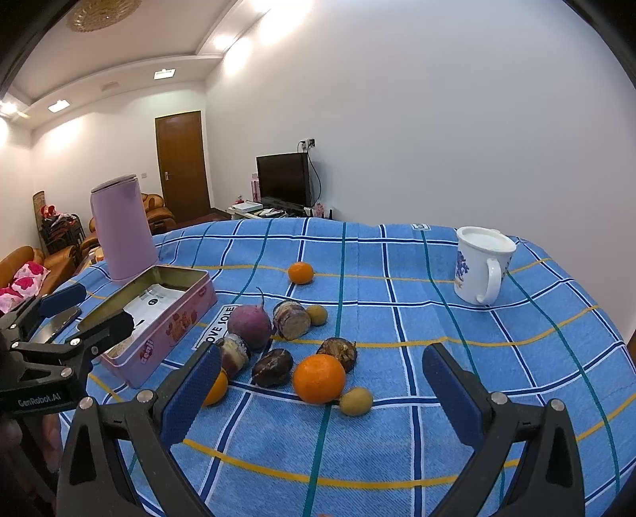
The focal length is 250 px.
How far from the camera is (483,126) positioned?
2.717 ft

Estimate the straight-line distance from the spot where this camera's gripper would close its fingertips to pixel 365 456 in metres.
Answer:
0.111

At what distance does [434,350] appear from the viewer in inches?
3.80

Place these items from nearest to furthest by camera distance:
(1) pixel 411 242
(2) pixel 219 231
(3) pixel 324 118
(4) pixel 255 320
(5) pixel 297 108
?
(4) pixel 255 320 → (1) pixel 411 242 → (2) pixel 219 231 → (3) pixel 324 118 → (5) pixel 297 108

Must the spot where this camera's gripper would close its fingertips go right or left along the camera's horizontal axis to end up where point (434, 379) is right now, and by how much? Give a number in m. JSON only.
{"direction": "right", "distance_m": 0.050}

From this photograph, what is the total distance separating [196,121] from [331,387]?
4.858 m

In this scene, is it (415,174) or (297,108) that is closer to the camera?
(415,174)

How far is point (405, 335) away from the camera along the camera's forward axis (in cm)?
26.9

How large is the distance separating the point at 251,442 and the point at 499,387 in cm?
24.2

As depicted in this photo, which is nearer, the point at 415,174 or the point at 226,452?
the point at 226,452

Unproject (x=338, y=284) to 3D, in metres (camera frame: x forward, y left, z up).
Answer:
(0.384, -0.028, -0.017)

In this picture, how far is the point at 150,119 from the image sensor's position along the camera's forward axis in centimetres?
280.7

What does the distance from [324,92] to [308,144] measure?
463 millimetres

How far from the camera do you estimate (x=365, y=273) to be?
413mm

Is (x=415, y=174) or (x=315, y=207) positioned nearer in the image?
(x=415, y=174)

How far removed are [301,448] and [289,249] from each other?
35.5 centimetres

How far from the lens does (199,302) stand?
314 millimetres

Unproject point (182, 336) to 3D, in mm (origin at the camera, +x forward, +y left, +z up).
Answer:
(279, 182, -83)

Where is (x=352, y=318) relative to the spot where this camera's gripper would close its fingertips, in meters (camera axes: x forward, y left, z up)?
(0.180, -0.040, -0.021)

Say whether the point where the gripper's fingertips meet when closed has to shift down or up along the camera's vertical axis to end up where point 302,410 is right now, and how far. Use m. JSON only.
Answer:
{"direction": "down", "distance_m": 0.086}

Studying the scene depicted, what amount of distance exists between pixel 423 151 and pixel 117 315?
4.712ft

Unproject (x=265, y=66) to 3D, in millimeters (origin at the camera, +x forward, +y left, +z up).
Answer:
(1819, 576, 2167)

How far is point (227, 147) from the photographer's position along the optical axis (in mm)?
3028

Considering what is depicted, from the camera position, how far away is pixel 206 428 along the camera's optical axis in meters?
0.167

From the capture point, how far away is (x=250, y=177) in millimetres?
2742

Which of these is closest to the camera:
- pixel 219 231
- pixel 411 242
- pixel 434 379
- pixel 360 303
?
pixel 434 379

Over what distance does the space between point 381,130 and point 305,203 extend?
84.2cm
